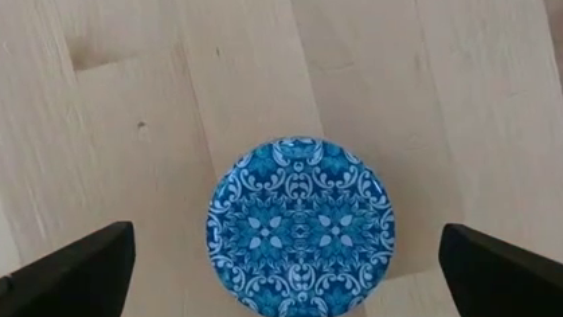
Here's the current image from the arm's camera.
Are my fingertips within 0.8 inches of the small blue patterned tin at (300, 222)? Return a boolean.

false

